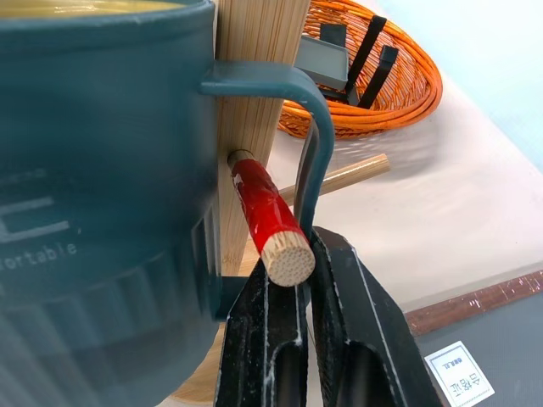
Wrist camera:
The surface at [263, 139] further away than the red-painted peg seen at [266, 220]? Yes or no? yes
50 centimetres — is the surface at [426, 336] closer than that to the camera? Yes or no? yes
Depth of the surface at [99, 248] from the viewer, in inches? Roughly 2.5 inches.
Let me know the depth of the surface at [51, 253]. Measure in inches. Approximately 2.4 inches.
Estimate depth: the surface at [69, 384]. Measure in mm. Looks like 76 millimetres.
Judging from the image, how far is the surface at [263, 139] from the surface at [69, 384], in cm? About 8.2 centimetres apart.
